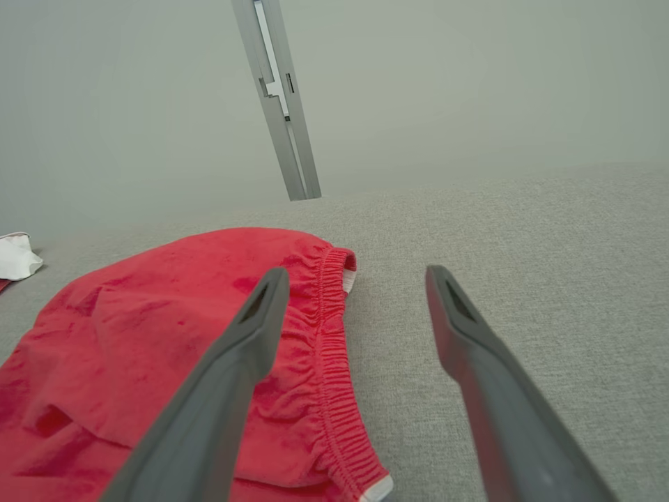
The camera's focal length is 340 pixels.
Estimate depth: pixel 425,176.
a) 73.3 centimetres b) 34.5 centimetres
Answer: a
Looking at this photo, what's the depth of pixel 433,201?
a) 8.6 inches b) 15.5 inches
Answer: b
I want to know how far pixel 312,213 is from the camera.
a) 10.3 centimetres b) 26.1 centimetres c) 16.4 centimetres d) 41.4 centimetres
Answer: d
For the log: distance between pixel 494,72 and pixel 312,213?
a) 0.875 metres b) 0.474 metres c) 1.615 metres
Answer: b
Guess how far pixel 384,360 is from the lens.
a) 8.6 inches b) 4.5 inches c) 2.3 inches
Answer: a
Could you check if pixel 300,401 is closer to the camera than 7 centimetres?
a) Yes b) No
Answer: b
